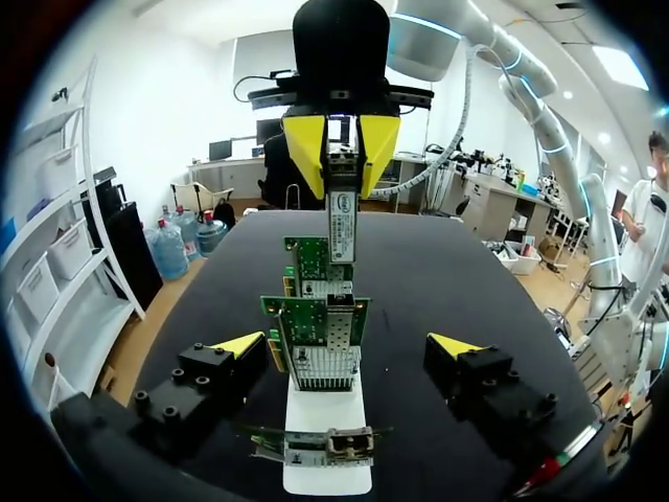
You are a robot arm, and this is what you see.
<question>What depth does the camera see the optical module at (340, 224) at?
1) 0.044 m 2) 0.131 m 3) 0.076 m</question>
<answer>2</answer>
<question>State how much farther from the camera pixel (194, 152) is than pixel (434, 342).
1) 6.321 m 2) 2.037 m 3) 3.588 m 4) 11.136 m</question>
<answer>2</answer>
<question>If you measured from the camera, would pixel (532, 214) or pixel (437, 175) be closer?
1) pixel (437, 175) 2) pixel (532, 214)</question>
<answer>2</answer>
<question>Please verify whether the lens is less than 0.057 m from pixel (298, 105).
1) No 2) Yes</question>
<answer>1</answer>
<question>How far is pixel (396, 220) from me, looking through this camera?
1) 1.070 m 2) 0.621 m</question>
<answer>2</answer>
<question>How far off is pixel (434, 342) from the optical module at (340, 224)?
1) 0.084 m 2) 0.055 m</question>
<answer>1</answer>
<question>What's the distance from my viewpoint to pixel (321, 146)?
1) 0.232 m 2) 0.119 m</question>
<answer>2</answer>
